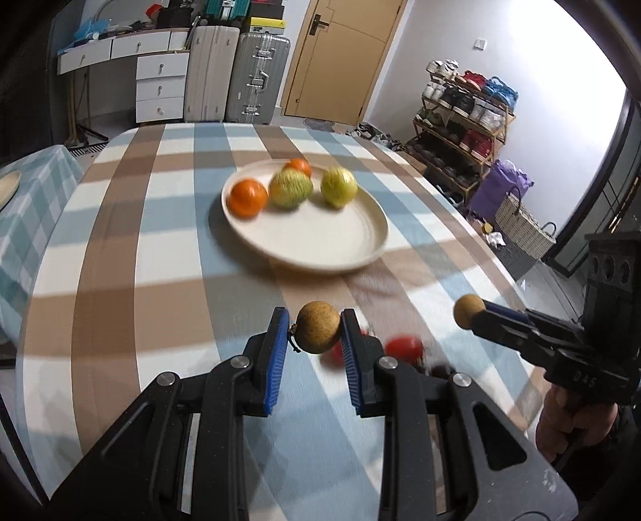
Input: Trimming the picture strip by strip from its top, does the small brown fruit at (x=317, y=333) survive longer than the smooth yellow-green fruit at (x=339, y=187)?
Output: yes
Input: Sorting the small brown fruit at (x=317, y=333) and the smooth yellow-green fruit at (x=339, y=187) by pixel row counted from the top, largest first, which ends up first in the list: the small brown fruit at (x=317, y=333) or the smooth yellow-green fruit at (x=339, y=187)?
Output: the small brown fruit
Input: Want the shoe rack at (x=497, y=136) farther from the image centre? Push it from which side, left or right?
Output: left
